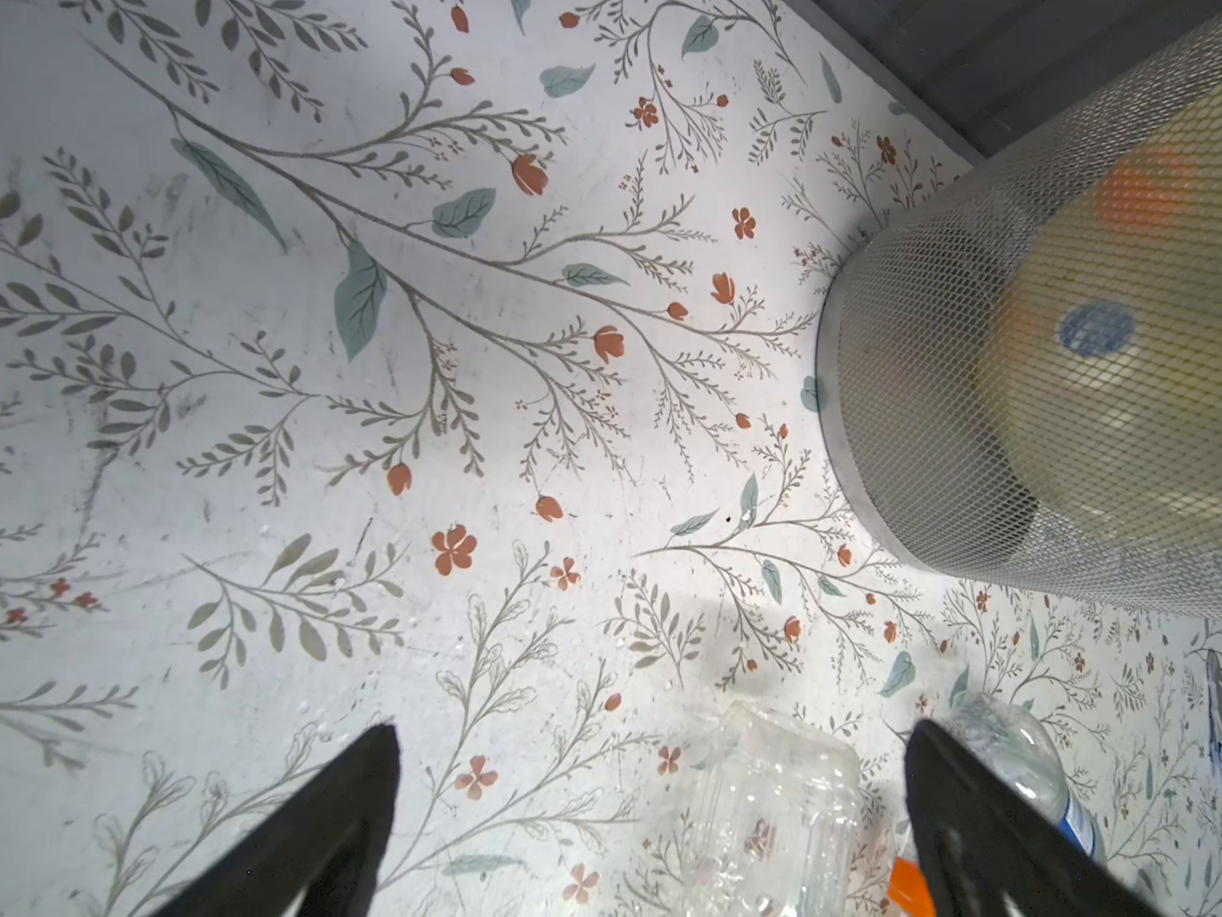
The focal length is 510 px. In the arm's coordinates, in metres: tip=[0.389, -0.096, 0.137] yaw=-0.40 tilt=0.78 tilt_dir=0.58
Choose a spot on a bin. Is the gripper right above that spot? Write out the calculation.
Bin: at (1104, 398)
Going straight down, the gripper lands at: (499, 643)
Gap right in the picture ≈ 0.192 m
Gap up in the picture ≈ 0.085 m
Picture right, in the arm's axes = (cos(yaw), sin(yaw)) = (cos(-0.40), sin(-0.40)) = (0.921, -0.389)
Picture up, in the arm's axes = (-sin(yaw), cos(yaw)) = (0.389, 0.921)
Move = gap right × picture right + gap up × picture up = 0.192 × (0.921, -0.389) + 0.085 × (0.389, 0.921) = (0.210, 0.004) m
New position = tip + move = (0.389, -0.096) + (0.210, 0.004) = (0.599, -0.092) m
Distance to move = √(0.210² + 0.004²) = 0.210 m
Lined up (within 0.02 m)? 0.210 ≥ 0.02, so no
